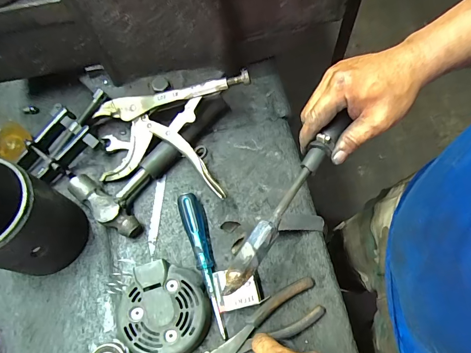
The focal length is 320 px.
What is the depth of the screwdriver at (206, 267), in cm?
41.5
